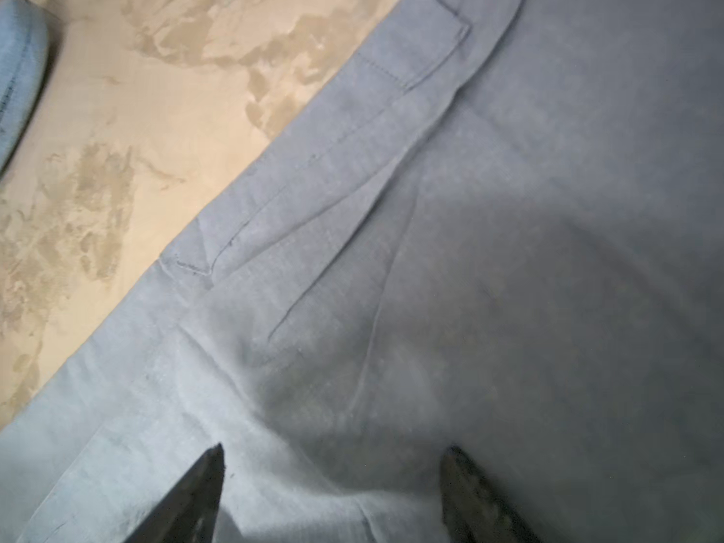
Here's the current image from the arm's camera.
- Which way should I jog the tool to line it up with the grey cloth near [498, 263], left or right?
- Right
- For this image, determine the depth of the grey cloth near [498, 263].
- 3.8 in
- Vertically, in the tool's frame, how far is it from the tool tip's line to the grey cloth near [498, 263]?
- Up by 1.9 in
